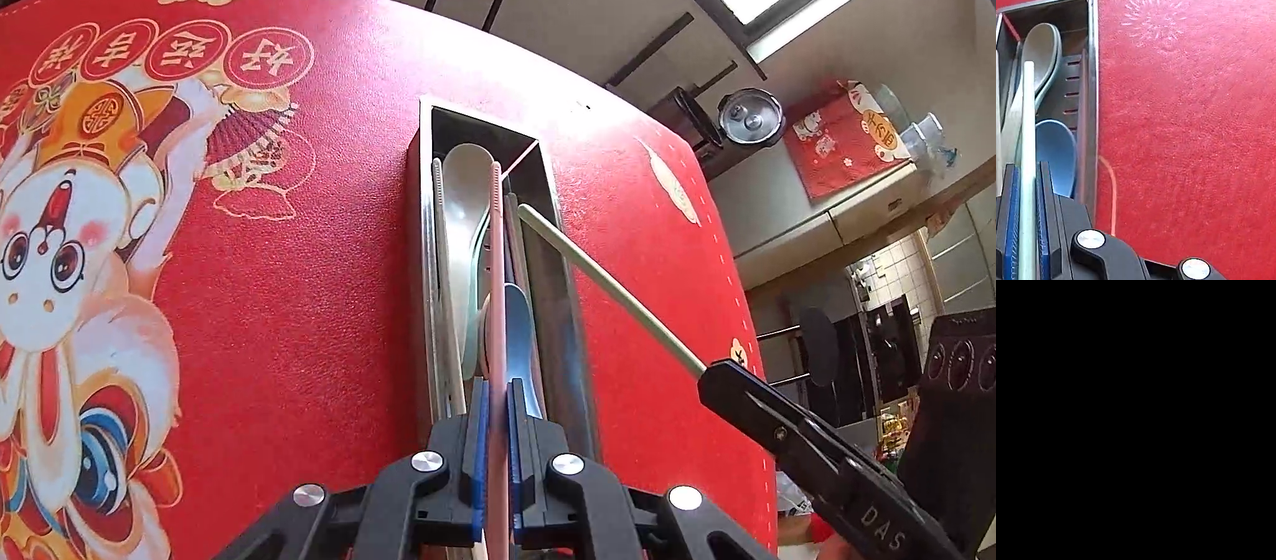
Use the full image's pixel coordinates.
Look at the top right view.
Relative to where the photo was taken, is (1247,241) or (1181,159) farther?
(1181,159)

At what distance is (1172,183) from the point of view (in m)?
0.237

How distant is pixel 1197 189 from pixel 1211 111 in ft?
0.200

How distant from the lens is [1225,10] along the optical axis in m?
0.290

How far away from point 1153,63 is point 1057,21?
95 millimetres

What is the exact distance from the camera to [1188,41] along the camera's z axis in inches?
11.04

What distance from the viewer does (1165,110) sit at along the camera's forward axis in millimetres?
259

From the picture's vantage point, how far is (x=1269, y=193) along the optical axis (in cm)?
22.5

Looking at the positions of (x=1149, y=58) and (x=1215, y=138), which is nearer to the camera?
(x=1215, y=138)

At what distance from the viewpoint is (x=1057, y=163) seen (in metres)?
0.230

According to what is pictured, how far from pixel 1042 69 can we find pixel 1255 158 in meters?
0.182

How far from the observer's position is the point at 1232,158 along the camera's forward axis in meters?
0.239

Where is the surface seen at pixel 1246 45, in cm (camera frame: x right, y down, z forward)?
(10.0, -7.6, 27.3)

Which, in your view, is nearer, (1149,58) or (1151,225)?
(1151,225)

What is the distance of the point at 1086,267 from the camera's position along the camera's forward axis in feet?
0.258

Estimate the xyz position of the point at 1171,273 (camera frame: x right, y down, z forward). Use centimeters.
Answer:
(1.1, 3.4, 8.2)

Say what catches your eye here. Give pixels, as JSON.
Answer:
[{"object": "green chopstick", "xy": [1027, 127]}]

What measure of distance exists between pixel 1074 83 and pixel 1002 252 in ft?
0.707
